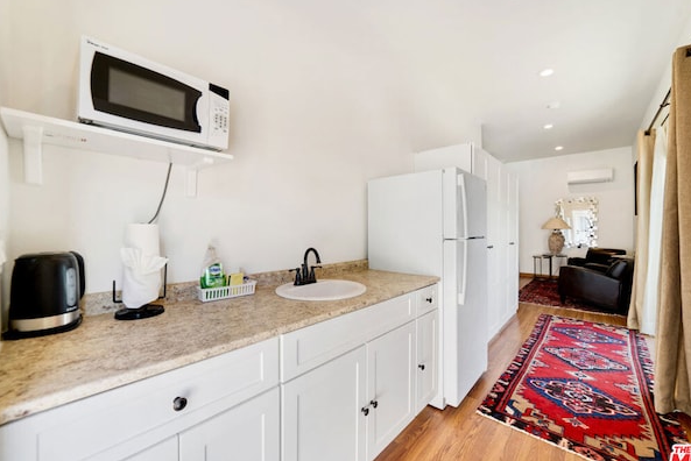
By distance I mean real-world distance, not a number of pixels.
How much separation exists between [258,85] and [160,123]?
2.45ft

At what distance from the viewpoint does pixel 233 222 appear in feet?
5.06

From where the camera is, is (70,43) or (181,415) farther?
(70,43)

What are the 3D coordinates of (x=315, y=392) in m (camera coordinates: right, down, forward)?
(-0.11, 0.62, 1.08)

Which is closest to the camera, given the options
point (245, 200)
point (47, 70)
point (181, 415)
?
point (181, 415)

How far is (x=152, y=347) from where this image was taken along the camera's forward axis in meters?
0.80

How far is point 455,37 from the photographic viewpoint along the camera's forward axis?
223 centimetres

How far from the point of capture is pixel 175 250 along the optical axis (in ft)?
4.43

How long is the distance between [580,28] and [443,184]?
1717 mm

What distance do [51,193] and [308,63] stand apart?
5.14 feet

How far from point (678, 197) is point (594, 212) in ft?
17.4

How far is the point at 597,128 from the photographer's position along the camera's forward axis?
4.51m

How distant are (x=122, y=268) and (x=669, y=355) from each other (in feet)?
9.79

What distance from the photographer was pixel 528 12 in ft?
6.45

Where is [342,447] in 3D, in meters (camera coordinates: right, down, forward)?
(-0.01, 0.92, 1.19)

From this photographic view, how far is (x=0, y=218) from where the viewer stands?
2.73 ft

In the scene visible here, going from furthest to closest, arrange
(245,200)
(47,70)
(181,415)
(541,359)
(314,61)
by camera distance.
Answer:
(541,359) → (314,61) → (245,200) → (47,70) → (181,415)

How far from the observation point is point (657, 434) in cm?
158

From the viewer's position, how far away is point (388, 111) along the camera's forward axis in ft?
8.46

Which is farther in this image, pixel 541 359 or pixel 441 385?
pixel 541 359

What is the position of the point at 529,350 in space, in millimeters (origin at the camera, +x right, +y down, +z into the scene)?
(1796, 1176, 2706)

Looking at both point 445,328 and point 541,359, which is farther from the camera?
point 541,359

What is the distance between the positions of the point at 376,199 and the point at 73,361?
1859 mm
